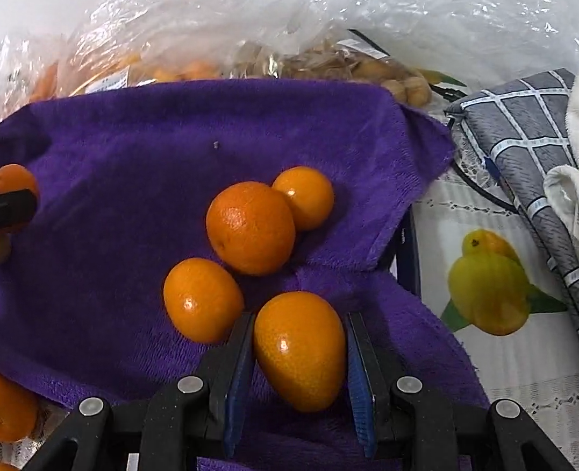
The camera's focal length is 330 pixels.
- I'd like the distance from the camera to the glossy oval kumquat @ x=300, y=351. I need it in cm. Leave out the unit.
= 10.0
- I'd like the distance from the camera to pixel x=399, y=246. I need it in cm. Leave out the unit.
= 13.6
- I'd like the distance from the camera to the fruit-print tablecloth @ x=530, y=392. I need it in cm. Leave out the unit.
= 11.1
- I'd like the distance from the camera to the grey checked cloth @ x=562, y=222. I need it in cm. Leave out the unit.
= 13.0
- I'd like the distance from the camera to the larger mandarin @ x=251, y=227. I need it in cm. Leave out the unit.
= 13.1
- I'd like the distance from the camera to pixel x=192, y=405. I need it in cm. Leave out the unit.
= 7.0
